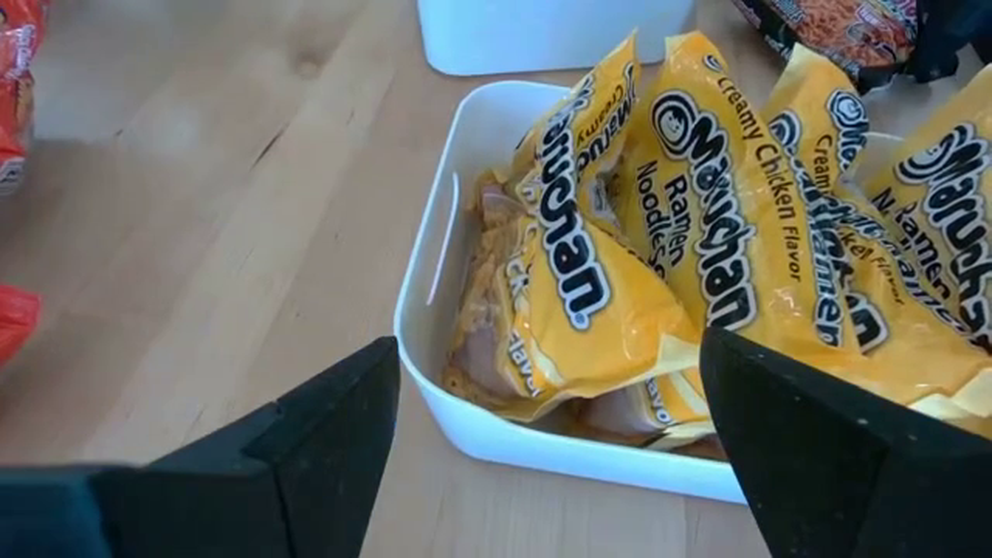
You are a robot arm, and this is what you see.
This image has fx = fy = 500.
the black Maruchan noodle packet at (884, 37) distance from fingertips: 0.39 m
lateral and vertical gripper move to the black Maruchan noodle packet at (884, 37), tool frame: right by 0.25 m, up by 0.09 m
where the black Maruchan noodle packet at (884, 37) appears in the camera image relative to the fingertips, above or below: above
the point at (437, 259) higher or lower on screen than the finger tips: higher
